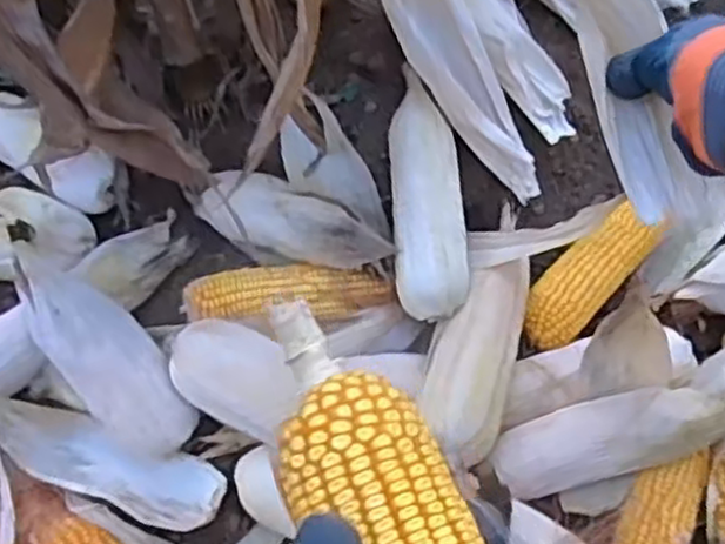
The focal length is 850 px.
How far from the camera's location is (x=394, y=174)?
28.65 inches

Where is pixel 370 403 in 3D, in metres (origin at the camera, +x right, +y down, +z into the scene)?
(0.004, 0.049, 0.329)

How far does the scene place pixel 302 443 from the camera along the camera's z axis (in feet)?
1.074

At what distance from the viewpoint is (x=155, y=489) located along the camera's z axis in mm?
683

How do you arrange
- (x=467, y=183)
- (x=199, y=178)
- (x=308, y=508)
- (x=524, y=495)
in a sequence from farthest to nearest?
(x=467, y=183) > (x=524, y=495) > (x=199, y=178) > (x=308, y=508)

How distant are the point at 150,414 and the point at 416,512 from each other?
1.304ft

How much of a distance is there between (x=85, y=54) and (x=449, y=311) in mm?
333

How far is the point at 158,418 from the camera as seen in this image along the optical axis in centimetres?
66.5

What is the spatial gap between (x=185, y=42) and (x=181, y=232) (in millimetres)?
168

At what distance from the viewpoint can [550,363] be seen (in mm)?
707

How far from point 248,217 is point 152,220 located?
10.3 cm

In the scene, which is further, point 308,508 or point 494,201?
point 494,201

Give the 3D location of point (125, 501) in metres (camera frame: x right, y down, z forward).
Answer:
(-0.176, 0.169, 0.669)

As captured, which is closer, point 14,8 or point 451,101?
point 14,8

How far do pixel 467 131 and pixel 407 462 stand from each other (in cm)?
46.4

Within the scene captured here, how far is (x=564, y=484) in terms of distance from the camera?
663mm

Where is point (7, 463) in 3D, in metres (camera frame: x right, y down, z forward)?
(-0.265, 0.141, 0.676)

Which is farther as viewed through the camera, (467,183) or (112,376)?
(467,183)

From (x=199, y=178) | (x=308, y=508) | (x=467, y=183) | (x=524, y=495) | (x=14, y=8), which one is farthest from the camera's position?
(x=467, y=183)

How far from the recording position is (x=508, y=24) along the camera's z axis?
2.357 feet

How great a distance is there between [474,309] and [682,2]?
0.320 m

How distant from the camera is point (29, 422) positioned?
691 mm

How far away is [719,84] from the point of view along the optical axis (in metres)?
0.387
